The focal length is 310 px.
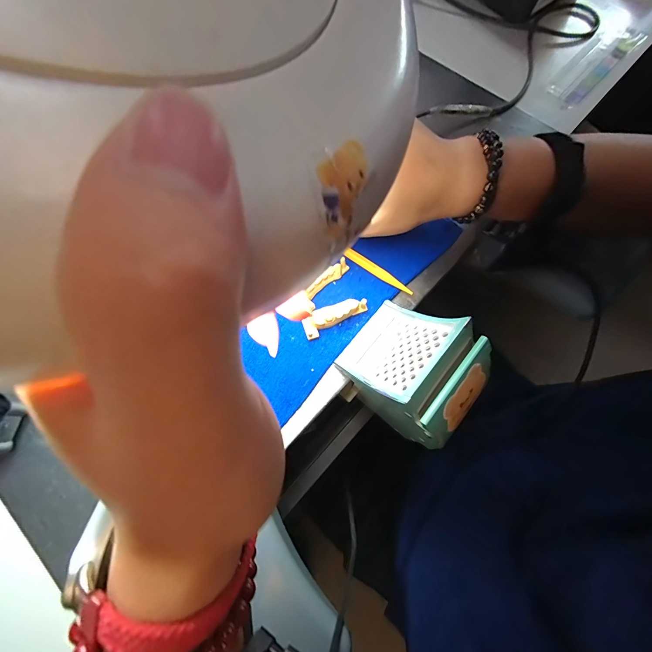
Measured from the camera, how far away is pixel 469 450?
410 mm

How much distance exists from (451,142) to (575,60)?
318mm

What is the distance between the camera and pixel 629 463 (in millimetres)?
256

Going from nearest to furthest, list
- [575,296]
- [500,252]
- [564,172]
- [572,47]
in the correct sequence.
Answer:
1. [564,172]
2. [500,252]
3. [575,296]
4. [572,47]

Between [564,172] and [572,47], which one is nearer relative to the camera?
[564,172]

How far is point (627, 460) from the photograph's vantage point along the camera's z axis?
261mm

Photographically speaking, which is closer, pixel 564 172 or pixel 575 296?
pixel 564 172

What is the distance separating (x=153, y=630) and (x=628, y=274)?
1.532 feet

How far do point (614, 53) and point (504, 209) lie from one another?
0.347 metres

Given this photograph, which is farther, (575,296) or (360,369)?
(575,296)

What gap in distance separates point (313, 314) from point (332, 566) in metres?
0.469

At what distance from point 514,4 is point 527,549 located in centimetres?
61.1

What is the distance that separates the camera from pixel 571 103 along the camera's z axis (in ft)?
1.198

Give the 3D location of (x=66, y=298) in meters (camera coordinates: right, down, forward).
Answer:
(-0.048, -0.005, 0.058)

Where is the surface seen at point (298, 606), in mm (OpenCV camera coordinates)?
(-21, 212, 238)

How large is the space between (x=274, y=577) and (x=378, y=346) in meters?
0.194

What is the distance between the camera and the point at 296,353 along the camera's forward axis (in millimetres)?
275

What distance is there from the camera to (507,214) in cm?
26.4

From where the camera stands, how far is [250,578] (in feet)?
0.409

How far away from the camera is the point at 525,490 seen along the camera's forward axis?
32.2 cm

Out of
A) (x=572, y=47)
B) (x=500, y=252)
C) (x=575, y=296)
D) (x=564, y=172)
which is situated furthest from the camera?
(x=572, y=47)

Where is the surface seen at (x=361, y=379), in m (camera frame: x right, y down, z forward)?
(0.028, 0.042, 0.244)

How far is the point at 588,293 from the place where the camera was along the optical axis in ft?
1.070
